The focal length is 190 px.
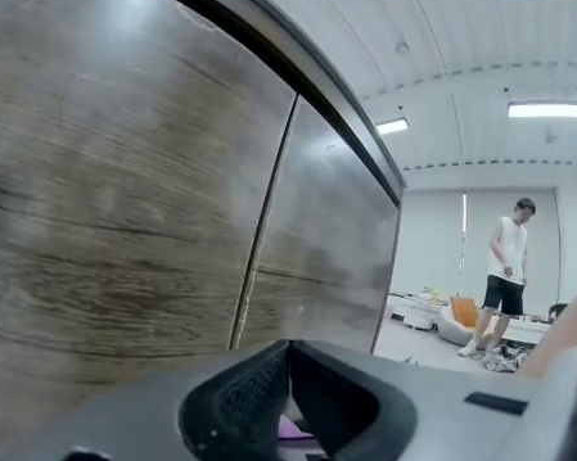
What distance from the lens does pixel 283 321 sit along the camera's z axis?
0.190m

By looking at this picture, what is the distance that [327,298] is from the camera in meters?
0.243

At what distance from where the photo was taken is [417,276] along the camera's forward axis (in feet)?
10.367

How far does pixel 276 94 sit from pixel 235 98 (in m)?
0.052

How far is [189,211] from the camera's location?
125mm

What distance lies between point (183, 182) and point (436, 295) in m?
3.506

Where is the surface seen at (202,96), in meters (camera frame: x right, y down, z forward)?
(-0.064, -0.103, 0.126)

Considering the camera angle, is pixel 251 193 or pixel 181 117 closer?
pixel 181 117

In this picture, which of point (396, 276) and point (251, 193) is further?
point (396, 276)

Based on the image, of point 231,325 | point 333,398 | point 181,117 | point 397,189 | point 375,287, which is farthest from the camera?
point 397,189

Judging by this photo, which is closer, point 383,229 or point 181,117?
point 181,117

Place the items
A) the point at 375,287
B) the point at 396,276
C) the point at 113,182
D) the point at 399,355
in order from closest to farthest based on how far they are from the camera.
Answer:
the point at 113,182
the point at 375,287
the point at 399,355
the point at 396,276

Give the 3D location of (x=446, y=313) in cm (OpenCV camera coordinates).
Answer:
(221.0, 111.9, 213.1)

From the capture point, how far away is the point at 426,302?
251.9 centimetres

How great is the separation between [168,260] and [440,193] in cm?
441.3

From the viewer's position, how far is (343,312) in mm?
277

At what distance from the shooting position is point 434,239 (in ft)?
10.224

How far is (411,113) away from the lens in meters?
2.273

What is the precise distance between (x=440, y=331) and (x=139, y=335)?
10.106 feet

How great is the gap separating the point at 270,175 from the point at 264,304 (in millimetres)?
121

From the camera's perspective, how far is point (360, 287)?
0.311m

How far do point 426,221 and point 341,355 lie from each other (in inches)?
163.58

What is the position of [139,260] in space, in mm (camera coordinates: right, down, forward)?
(-93, 17, 102)
